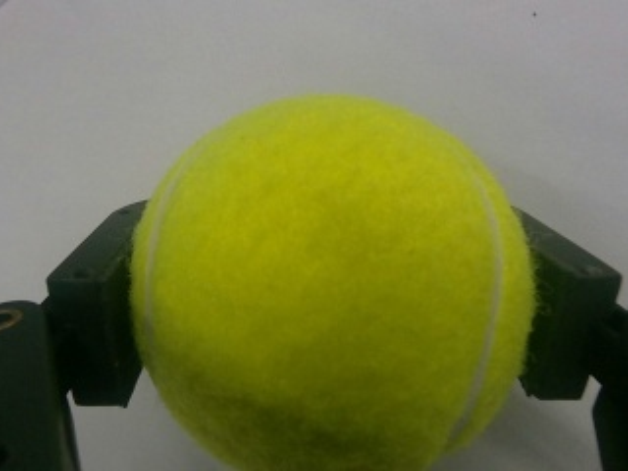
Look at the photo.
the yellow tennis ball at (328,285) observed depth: 6.5cm
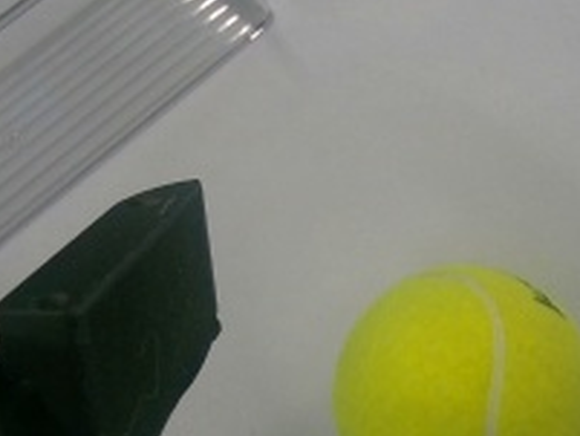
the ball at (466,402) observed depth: 12.8cm
